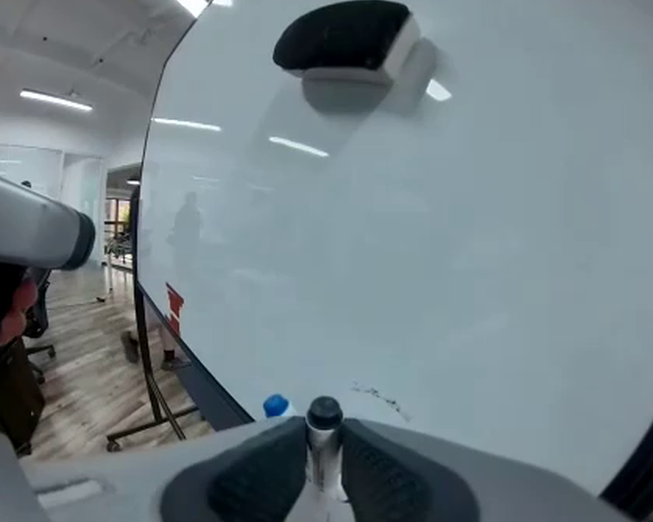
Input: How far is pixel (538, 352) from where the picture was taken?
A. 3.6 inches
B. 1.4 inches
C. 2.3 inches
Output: A
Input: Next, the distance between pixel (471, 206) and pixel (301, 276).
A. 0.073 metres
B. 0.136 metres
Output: B
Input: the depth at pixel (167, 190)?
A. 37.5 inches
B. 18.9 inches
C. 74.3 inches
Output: B
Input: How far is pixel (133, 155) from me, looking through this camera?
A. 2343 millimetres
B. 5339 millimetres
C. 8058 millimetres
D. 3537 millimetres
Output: D
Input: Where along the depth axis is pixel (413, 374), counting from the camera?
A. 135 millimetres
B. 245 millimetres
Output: A
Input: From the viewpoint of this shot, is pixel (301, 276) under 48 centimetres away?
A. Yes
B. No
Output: A
